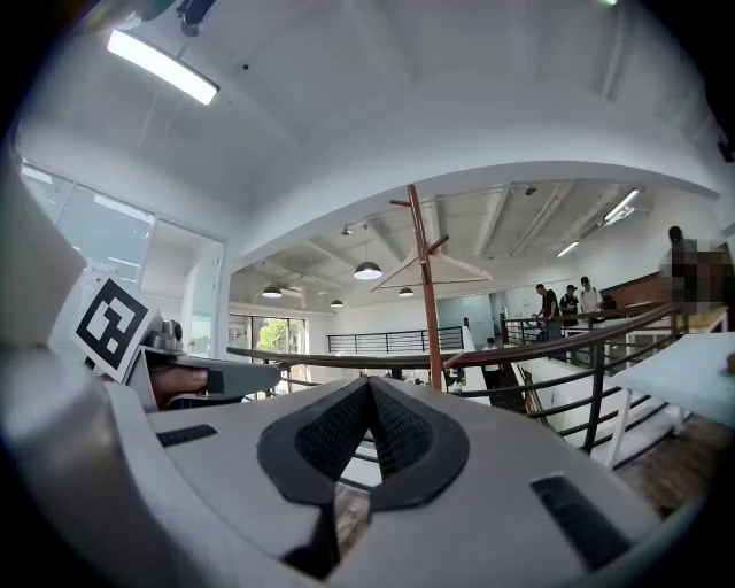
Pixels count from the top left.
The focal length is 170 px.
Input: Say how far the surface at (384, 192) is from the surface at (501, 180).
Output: 0.94 metres
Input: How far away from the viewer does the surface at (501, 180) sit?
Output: 1.01 metres
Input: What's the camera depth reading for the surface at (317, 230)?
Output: 1.65 metres
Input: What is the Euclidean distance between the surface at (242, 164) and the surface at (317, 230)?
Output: 1.82 metres
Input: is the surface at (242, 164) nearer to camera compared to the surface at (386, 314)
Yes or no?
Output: Yes
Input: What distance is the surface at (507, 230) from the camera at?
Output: 3.72 metres
